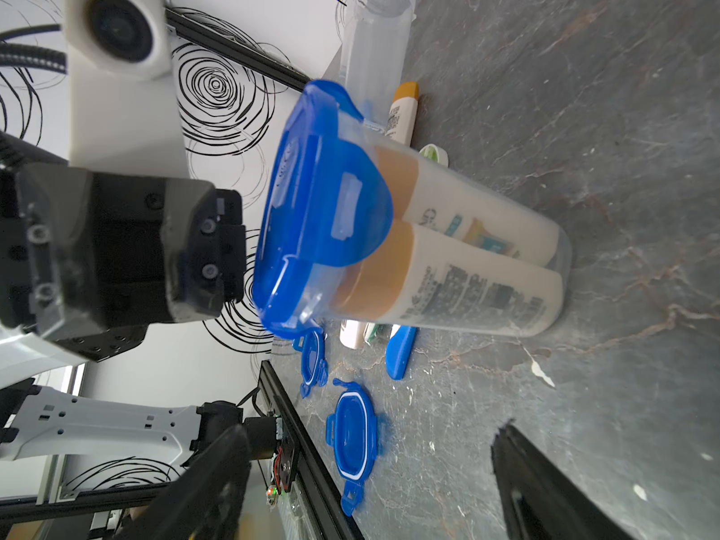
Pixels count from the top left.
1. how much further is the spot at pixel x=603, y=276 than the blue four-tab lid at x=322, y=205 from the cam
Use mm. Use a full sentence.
From the camera, the spot at pixel x=603, y=276 is more distant than the blue four-tab lid at x=322, y=205 by 57 mm.
